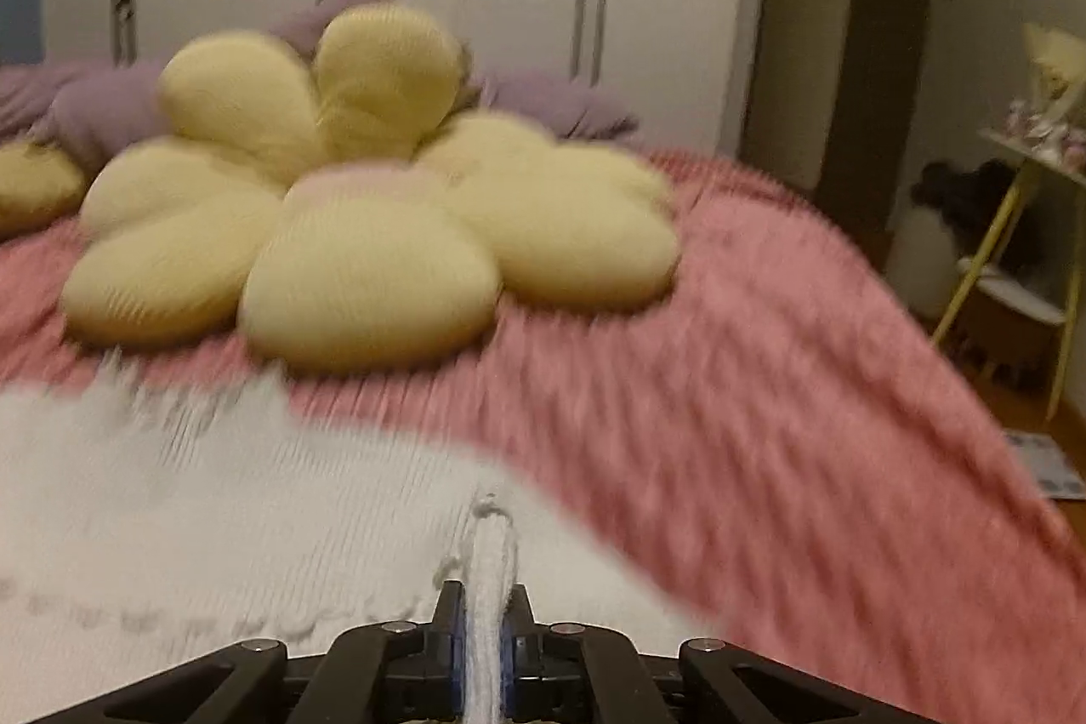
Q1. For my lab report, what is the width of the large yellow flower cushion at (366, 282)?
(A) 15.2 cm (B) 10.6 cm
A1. A

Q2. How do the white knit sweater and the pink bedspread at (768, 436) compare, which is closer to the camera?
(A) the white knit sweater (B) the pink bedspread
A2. A

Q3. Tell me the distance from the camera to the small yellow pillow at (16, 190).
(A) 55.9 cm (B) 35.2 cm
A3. A

